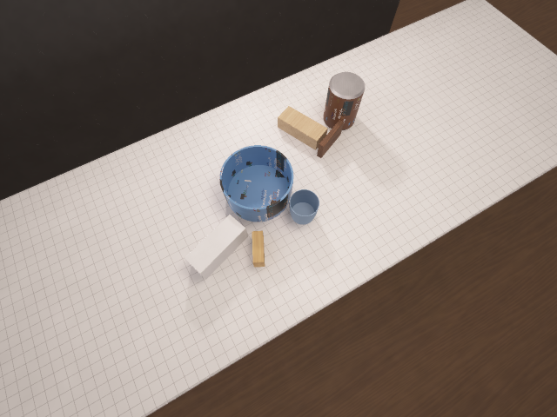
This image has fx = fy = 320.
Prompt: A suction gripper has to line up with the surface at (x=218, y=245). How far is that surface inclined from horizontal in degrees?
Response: 0 degrees

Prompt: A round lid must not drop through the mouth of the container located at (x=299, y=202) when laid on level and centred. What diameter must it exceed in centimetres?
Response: 5 centimetres

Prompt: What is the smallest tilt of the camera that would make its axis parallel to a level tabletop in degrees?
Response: 66 degrees

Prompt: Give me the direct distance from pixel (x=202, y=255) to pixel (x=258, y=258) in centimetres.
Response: 10 centimetres

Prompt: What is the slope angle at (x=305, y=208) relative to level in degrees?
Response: 1 degree

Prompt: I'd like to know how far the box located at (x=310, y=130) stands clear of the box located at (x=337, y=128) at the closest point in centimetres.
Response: 1 centimetre

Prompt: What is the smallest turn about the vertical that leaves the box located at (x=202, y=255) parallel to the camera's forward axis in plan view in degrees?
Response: 43 degrees

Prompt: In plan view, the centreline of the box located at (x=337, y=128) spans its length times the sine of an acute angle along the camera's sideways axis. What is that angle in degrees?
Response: 38 degrees

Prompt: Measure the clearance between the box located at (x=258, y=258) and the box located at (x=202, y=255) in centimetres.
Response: 1 centimetre

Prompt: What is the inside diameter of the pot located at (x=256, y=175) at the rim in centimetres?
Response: 13 centimetres

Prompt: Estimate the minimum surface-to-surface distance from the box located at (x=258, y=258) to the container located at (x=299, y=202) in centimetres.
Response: 7 centimetres

